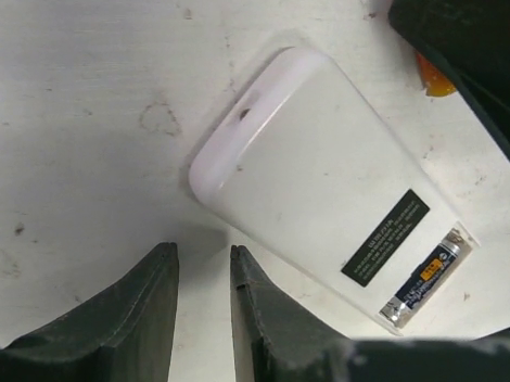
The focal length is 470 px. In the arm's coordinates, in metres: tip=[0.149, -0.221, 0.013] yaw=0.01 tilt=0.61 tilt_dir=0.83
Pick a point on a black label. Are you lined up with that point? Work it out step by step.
Black label: pixel (395, 228)
Spot straight below the gripper: (195, 242)
Error right in the picture ≈ 0.068 m
Error up in the picture ≈ -0.001 m
Picture right, in the arm's axes = (cos(yaw), sin(yaw)) = (cos(0.01), sin(0.01)) = (1.000, 0.010)
Picture up, in the arm's axes = (-sin(yaw), cos(yaw)) = (-0.010, 1.000)
Move = error right × picture right + error up × picture up = 0.068 × (1.000, 0.010) + (-0.001) × (-0.010, 1.000) = (0.068, 0.000) m
Target = tip + move = (0.149, -0.221) + (0.068, 0.000) = (0.217, -0.221) m
Distance to move = √(0.068² + 0.000²) = 0.068 m
Lined up (within 0.02 m)? 0.068 ≥ 0.02, so no
